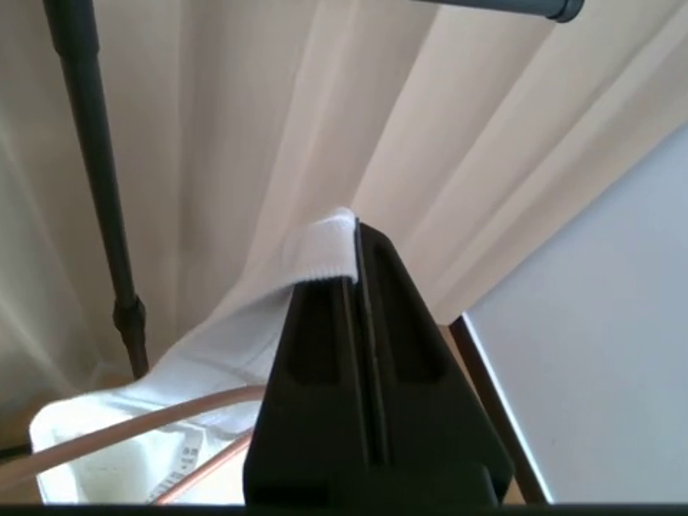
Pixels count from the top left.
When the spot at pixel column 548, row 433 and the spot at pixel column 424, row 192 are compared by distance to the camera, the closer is the spot at pixel column 424, row 192.
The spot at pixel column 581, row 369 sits 1183mm from the camera.
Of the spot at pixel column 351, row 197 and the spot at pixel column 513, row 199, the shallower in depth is the spot at pixel column 351, row 197.
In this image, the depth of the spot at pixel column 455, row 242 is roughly 1084mm.
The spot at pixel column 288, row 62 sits 510mm from the camera.
